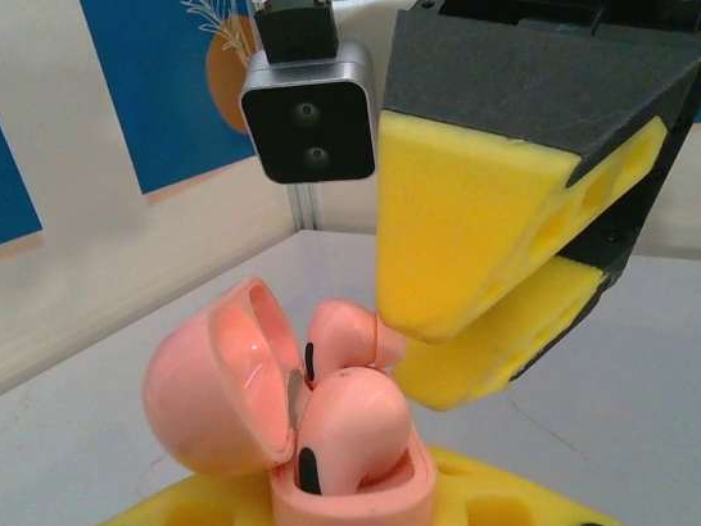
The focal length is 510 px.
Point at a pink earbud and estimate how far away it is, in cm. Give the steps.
Location: (357, 425)
Opposite edges: (298, 431), (411, 431)
Size in pixels = 411 - 298 = 113 px
Real size ≈ 1.6 cm
Distance = focal length * real size / size in pixels = 510 * 1.6 / 113 = 7.2 cm
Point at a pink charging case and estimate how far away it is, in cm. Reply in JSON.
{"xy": [220, 376], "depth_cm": 6.5}
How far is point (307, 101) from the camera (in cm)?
16.0
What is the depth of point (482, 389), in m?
0.124
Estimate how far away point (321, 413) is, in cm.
7.1
